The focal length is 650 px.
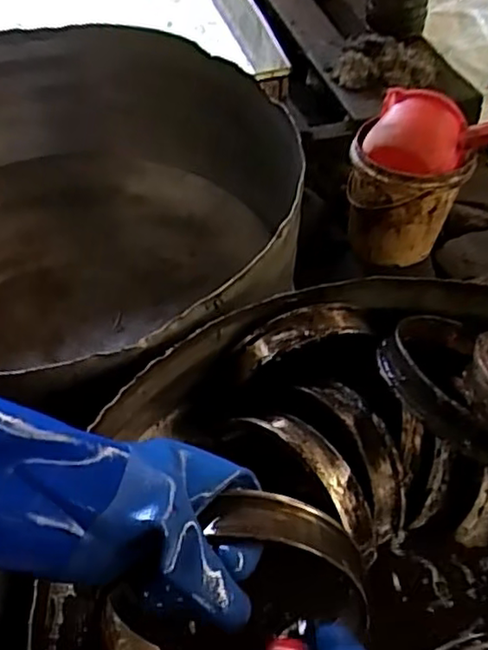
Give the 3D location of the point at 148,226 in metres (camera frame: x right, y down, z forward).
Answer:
(-0.141, -0.142, 0.968)

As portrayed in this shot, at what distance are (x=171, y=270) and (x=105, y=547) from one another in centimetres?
60.0

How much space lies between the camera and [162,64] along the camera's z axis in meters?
0.893

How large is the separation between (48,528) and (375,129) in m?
0.826

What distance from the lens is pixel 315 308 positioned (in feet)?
1.881

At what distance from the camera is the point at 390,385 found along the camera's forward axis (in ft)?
1.713

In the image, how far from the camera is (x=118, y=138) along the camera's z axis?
99.4 cm

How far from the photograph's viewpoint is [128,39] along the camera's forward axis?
90.2 centimetres

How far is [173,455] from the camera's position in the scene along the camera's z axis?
0.375m

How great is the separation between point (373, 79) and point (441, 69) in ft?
0.478

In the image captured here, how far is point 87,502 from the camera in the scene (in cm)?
32.2

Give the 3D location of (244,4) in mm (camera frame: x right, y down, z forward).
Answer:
(-3, -584, 1290)

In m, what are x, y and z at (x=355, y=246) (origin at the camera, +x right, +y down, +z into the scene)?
(0.182, -0.125, 1.116)

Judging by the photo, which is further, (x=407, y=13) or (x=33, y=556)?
(x=407, y=13)

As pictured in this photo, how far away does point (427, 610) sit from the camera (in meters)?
0.466

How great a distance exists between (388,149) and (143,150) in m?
0.354

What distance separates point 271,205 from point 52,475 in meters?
0.721

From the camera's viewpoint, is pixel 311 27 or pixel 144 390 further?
pixel 311 27

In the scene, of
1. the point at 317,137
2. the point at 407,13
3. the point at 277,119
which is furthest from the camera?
the point at 407,13

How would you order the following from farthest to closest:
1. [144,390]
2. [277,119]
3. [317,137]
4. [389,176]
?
[317,137]
[389,176]
[277,119]
[144,390]

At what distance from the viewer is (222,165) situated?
0.971 metres

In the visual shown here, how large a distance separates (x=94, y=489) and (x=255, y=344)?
27.0 centimetres

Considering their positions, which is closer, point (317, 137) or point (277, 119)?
point (277, 119)
